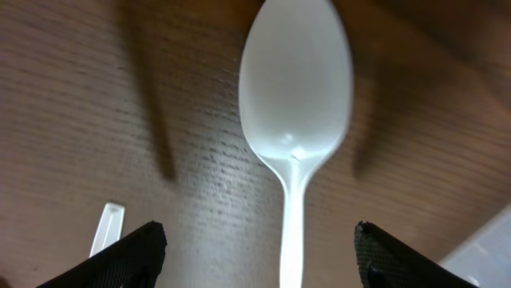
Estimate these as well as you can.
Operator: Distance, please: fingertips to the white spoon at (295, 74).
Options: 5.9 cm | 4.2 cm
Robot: 5.9 cm
